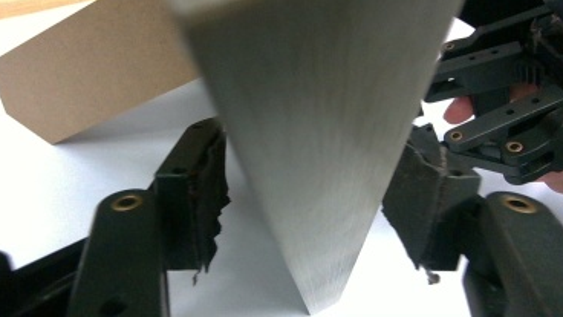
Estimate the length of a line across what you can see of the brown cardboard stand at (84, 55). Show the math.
Actual size ≈ 5.4 cm
Opposite edges: (67, 18), (112, 115)
Size in pixels = √((112 − 67)² + (115 − 18)²) = 107 px
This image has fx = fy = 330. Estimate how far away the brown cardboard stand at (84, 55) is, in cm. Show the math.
Distance from the camera = focal length × actual size ÷ size in pixels = 330 × 5.4 ÷ 107 = 16.7 cm
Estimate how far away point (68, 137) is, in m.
0.214
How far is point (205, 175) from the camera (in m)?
0.079
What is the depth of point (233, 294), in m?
0.185
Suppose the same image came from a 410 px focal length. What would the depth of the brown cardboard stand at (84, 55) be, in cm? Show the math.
Distance from the camera = focal length × actual size ÷ size in pixels = 410 × 5.4 ÷ 107 = 20.7 cm
